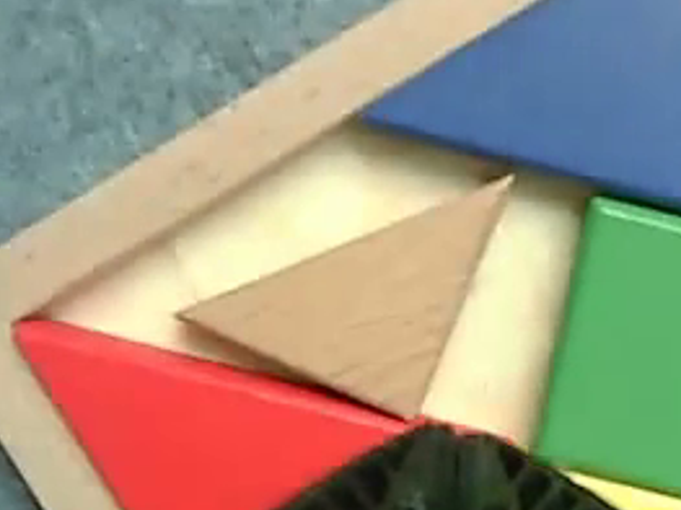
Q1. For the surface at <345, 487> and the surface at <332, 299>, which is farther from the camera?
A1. The surface at <332, 299>, I'd say.

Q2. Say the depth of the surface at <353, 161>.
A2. Roughly 16.0 cm from the viewpoint.

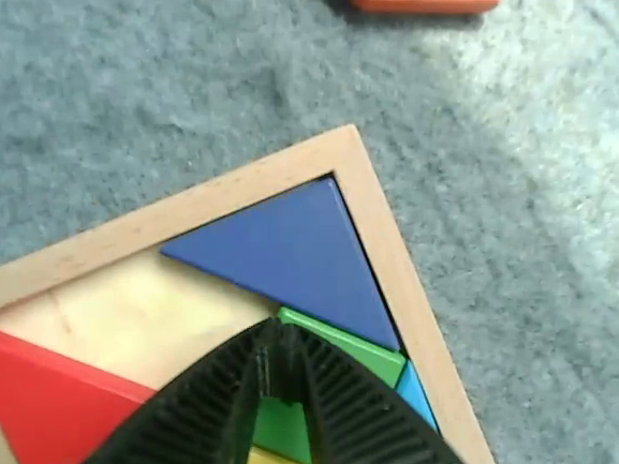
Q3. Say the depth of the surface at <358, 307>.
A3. Roughly 12.3 cm from the viewpoint.

